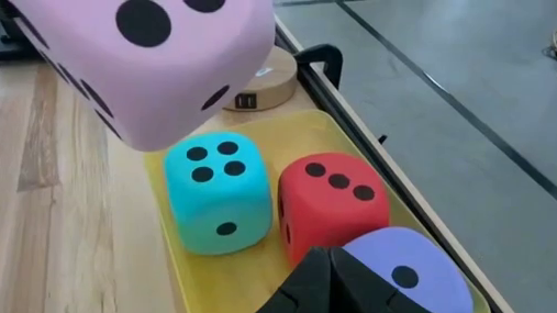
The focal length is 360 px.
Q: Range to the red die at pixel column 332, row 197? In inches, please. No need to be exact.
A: I'd say 11 in.
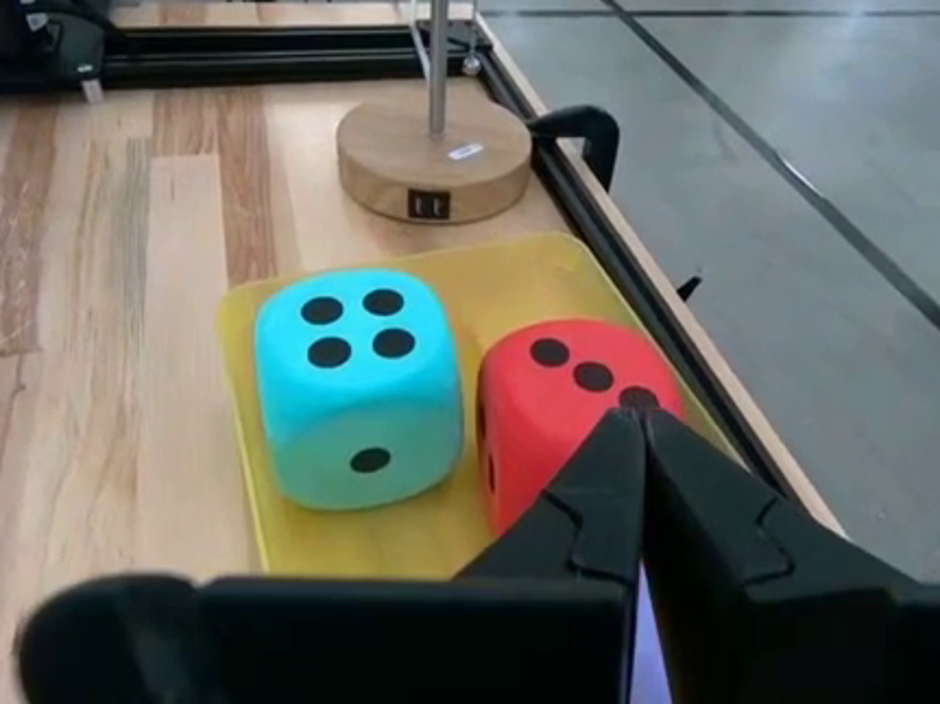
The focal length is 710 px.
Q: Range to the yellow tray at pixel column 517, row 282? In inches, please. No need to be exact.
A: I'd say 18 in.
